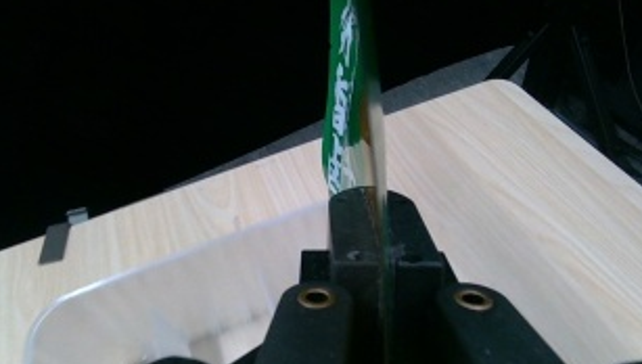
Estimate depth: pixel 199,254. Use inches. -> approx. 11.8 in
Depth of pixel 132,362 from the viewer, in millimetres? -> approx. 338 mm
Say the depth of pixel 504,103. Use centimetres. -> approx. 50.7 cm
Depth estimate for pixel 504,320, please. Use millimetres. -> approx. 64 mm
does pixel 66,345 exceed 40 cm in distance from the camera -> nope
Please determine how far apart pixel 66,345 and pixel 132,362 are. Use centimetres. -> approx. 6.6 cm
